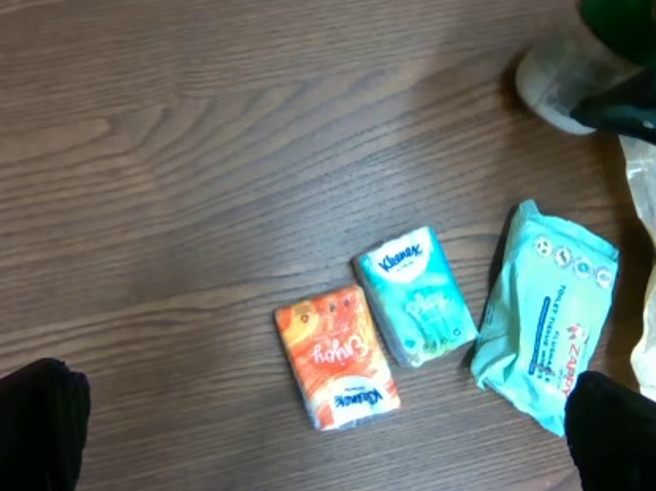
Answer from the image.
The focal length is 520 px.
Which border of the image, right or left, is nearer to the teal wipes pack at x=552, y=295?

right

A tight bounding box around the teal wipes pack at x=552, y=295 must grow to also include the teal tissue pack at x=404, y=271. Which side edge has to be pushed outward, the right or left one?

left

